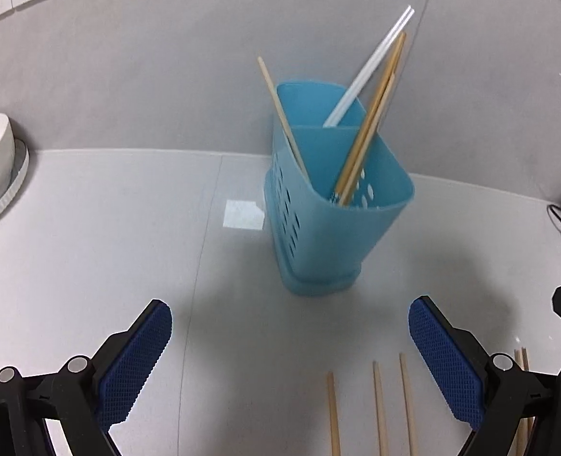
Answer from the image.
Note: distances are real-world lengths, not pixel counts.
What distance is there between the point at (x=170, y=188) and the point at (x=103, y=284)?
About 13.9 cm

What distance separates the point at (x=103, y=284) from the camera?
About 26.0 cm

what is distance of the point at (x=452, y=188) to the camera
About 40.3 cm

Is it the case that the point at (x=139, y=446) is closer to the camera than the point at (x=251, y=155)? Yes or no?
Yes

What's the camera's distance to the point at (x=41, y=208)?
About 29.8 cm

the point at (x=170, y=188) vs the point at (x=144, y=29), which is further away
The point at (x=170, y=188)

